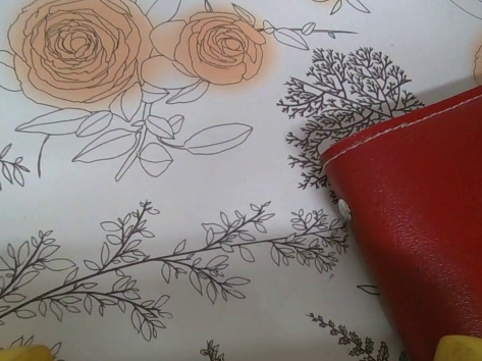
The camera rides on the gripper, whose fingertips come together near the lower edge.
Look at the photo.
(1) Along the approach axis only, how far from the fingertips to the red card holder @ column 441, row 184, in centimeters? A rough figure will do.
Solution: 3 cm.
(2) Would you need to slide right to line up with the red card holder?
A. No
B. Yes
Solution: B
